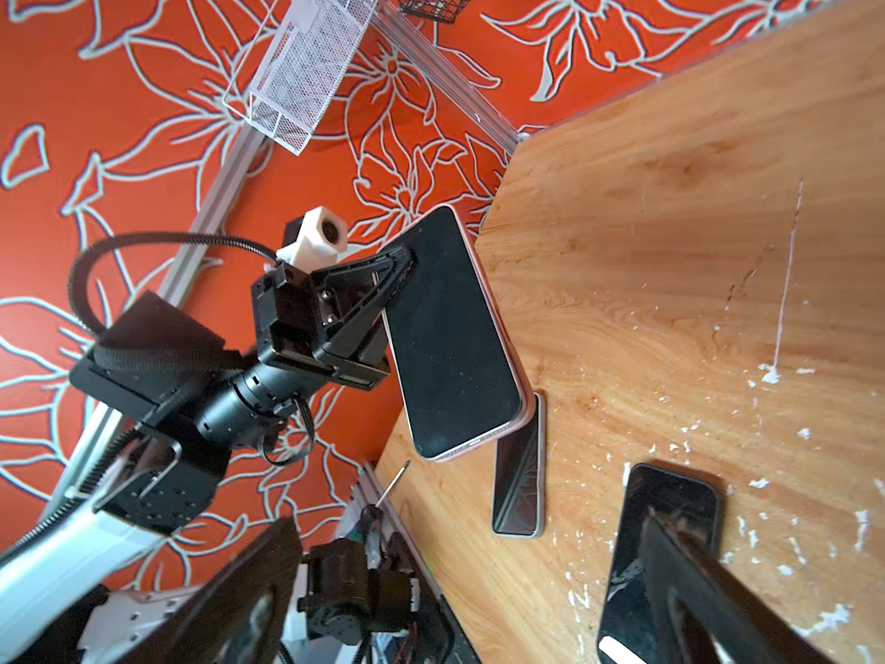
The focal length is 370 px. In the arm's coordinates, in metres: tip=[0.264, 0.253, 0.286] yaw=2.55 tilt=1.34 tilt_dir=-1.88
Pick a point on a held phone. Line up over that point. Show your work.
Held phone: pixel (452, 333)
Spot straight below the gripper: (816, 616)
Error right in the image ≈ -0.058 m
Error up in the image ≈ 0.120 m
Image right, in the arm's axes = (cos(yaw), sin(yaw)) = (cos(2.55), sin(2.55)) = (-0.830, 0.558)
Image up, in the arm's axes = (-sin(yaw), cos(yaw)) = (-0.558, -0.830)
Move = error right * image right + error up * image up = -0.058 * (-0.830, 0.558) + 0.120 * (-0.558, -0.830) = (-0.019, -0.132) m
Target = tip + move = (0.264, 0.253) + (-0.019, -0.132) = (0.245, 0.121) m
Distance to move = sqrt((-0.019)^2 + (-0.132)^2) = 0.133 m
Lined up before moving (within 0.02 m)? 0.133 >= 0.02, so no
